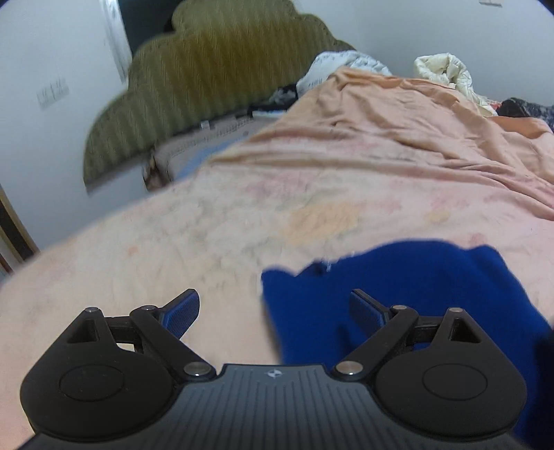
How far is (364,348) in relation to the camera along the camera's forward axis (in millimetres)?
66

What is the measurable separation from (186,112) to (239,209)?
1.052 metres

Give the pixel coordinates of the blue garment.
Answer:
(416,284)

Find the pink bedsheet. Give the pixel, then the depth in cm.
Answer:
(194, 239), 36.6 cm

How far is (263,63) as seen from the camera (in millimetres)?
1295

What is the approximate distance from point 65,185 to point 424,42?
241.0cm

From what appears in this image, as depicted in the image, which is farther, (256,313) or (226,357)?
(256,313)

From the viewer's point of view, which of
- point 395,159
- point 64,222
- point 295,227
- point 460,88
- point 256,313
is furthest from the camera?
point 64,222

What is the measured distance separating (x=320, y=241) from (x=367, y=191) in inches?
4.61

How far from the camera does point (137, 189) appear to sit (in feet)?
4.024

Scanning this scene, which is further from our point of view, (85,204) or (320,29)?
(320,29)

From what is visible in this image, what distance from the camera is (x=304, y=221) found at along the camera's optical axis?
335 millimetres

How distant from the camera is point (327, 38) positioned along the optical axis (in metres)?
1.436

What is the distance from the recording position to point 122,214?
20.18 inches

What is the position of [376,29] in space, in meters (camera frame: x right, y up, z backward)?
(0.815, 1.593, -1.470)

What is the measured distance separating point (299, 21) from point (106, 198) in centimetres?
159.4

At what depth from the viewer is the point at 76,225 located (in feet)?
3.549

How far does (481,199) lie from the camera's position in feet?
0.881

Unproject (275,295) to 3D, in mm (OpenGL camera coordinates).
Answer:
(2, -58, -228)
